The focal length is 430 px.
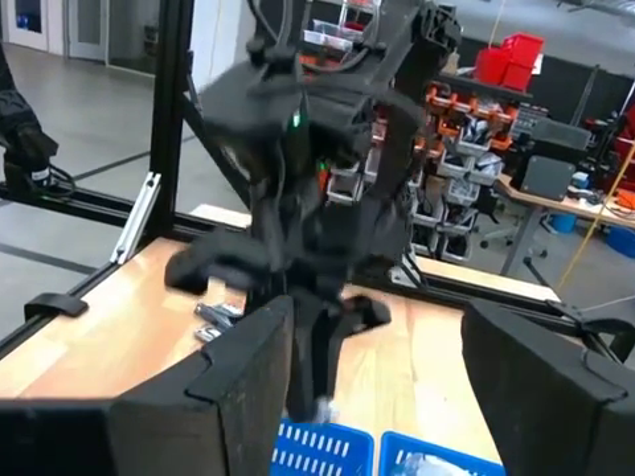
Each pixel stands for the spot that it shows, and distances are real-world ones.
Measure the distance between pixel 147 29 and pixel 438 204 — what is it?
476.1 centimetres

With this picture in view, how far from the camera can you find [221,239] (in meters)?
0.23

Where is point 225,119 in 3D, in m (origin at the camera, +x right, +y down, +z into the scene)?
(-0.055, -0.071, 0.259)

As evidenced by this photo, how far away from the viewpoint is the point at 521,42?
6.162ft

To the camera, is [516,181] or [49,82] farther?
[49,82]

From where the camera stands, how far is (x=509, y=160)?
2116 mm

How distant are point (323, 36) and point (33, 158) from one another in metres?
2.02

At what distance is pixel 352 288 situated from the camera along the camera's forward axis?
68.6 centimetres

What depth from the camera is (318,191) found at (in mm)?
320

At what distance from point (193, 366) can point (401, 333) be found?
0.56m

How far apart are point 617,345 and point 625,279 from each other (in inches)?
125.65

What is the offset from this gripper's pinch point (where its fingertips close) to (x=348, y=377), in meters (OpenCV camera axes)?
(0.022, 0.143, 0.384)

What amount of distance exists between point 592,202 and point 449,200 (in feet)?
2.35

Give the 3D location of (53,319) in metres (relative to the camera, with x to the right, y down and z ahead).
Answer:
(-0.294, 0.091, 0.482)

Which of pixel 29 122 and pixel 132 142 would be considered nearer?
pixel 29 122

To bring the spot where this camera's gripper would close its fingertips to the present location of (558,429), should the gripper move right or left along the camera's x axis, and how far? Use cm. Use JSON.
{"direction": "right", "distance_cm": 2.3}

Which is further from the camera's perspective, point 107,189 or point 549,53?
point 549,53

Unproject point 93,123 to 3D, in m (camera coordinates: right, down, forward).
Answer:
(-2.074, -1.059, 4.007)

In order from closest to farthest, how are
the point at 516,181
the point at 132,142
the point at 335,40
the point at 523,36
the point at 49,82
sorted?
1. the point at 523,36
2. the point at 516,181
3. the point at 335,40
4. the point at 132,142
5. the point at 49,82

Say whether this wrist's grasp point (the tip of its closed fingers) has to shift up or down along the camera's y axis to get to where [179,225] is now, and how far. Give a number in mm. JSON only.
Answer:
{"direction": "up", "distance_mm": 40}

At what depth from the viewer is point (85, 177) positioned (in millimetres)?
2913

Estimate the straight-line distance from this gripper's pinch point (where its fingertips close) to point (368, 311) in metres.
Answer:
0.23

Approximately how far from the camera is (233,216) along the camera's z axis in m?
0.83

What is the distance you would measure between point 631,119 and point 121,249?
4.32 m

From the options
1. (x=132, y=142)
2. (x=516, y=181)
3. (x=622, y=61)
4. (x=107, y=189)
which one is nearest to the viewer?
(x=516, y=181)

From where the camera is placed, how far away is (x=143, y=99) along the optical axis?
5205 mm

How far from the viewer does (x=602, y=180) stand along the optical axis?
240.4 cm
